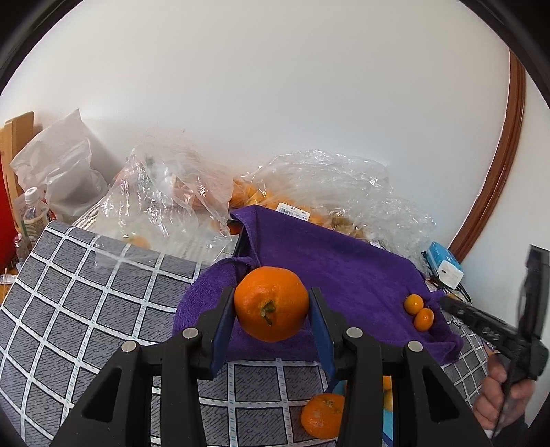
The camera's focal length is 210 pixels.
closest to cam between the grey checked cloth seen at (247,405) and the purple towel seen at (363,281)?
the grey checked cloth
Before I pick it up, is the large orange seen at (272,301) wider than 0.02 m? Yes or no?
yes
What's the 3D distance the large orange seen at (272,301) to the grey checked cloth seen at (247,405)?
0.100 m
